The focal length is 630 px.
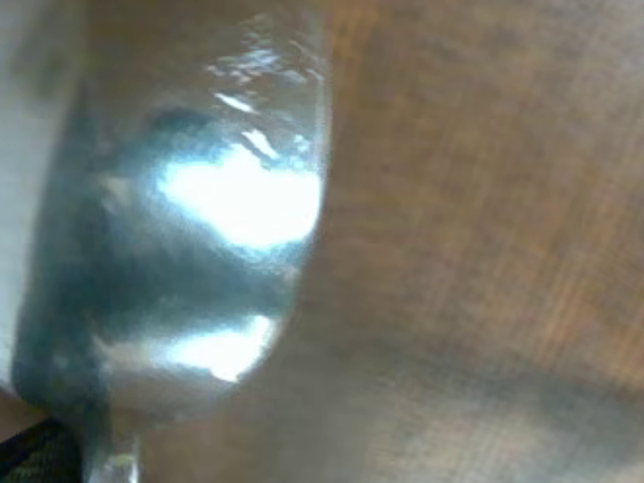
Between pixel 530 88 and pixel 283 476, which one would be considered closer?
pixel 530 88

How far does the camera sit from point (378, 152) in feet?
0.26

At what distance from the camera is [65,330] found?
0.09 metres

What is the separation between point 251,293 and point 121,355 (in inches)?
0.80

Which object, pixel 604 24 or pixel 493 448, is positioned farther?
pixel 493 448

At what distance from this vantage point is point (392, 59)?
74mm

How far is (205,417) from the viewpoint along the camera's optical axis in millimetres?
98

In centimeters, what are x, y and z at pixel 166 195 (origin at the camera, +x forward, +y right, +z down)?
(8.1, -1.9, -0.6)

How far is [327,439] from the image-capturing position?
0.10 metres

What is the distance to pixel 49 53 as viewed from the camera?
74 mm

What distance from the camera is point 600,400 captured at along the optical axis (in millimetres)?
96

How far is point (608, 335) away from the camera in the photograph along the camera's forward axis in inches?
3.57

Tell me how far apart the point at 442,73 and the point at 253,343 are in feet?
0.15

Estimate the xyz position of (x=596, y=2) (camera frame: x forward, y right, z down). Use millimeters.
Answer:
(71, 32, -28)

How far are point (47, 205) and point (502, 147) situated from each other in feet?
0.19

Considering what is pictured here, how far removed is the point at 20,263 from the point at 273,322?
0.03 metres

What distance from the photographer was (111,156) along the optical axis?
0.257 ft

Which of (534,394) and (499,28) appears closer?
(499,28)

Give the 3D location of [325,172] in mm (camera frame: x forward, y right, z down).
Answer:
(81, 1, -9)

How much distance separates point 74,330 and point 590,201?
71 mm

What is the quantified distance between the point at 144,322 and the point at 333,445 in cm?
3.5
